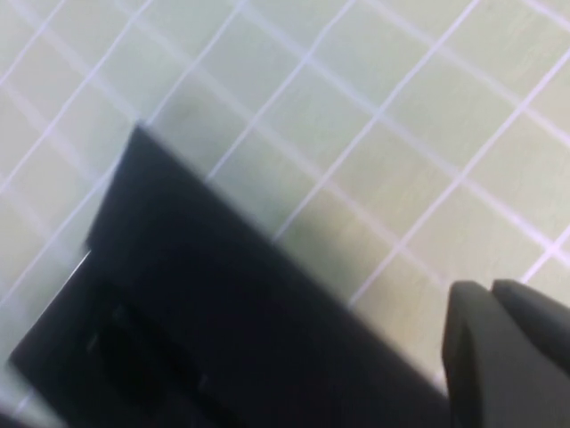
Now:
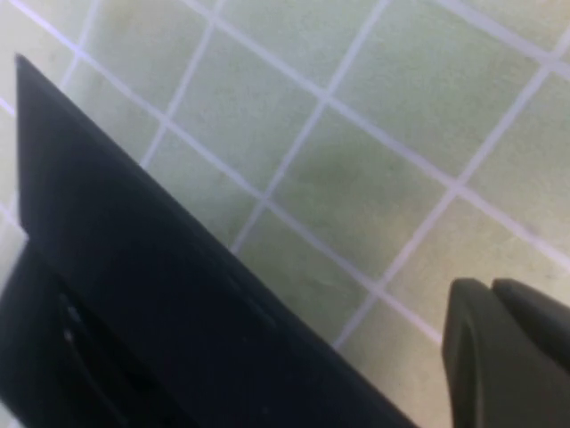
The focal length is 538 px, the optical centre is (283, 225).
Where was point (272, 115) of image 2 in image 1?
[280, 189]
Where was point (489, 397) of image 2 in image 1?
on the gripper
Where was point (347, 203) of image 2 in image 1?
[327, 252]
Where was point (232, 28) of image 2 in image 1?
[259, 130]
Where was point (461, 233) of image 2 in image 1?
[401, 277]
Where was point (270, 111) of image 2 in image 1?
[279, 186]
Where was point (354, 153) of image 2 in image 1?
[335, 220]
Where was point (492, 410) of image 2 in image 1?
on the gripper
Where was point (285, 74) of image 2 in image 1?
[293, 164]
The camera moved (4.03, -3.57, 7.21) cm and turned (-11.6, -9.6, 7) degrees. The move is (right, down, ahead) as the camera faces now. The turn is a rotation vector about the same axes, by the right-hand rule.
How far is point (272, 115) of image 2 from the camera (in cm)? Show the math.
Same point in image 1: (280, 189)
Lens distortion: small
Without the rotation = (280, 189) rotated by (11.6, 9.6, -7) degrees = (361, 70)
Disparity in x = 361 - 272 = 89 px
Pixels from centre = 361 - 283 = 78 px
Depth = (focal length * move right - pixels from centre * move ahead) / disparity = (538 * 4.03 - 78 * 7.21) / 89 = (2168.14 - 562.38) / 89 = 1605.76 / 89 = 18.0 cm
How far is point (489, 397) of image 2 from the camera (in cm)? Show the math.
Same point in image 1: it moves with the camera, so can't triangulate
Depth by eye ~ 7.3 cm
